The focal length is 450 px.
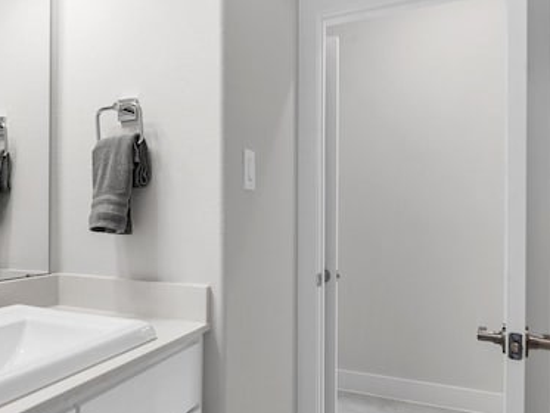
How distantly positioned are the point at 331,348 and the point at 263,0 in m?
1.50

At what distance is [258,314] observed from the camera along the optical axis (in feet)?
4.77

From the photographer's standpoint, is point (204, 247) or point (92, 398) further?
point (204, 247)

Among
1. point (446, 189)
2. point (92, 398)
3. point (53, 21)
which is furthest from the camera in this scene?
point (446, 189)

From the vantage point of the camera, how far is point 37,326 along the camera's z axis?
1053mm

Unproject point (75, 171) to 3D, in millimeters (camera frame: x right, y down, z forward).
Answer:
(-647, -112, 1381)

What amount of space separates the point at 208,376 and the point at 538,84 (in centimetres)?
139

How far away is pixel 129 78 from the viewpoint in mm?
1313

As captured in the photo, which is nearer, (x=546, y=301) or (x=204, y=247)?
(x=204, y=247)

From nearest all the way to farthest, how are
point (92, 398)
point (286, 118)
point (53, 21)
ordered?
point (92, 398) → point (53, 21) → point (286, 118)

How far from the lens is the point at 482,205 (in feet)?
9.15

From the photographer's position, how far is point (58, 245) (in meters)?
1.40

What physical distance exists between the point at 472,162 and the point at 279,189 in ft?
5.39

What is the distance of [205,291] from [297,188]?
0.79 metres

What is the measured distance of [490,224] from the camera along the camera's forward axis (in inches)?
109

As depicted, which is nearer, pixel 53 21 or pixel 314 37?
pixel 53 21

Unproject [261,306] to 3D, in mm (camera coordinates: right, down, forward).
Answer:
(-50, 331, 1479)

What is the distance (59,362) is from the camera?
757 mm

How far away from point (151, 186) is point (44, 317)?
457mm

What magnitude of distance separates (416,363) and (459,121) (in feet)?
4.99

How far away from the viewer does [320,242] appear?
1.90 m

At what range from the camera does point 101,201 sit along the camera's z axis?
1.21 m

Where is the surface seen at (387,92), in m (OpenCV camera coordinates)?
(0.71, -0.74, 2.98)
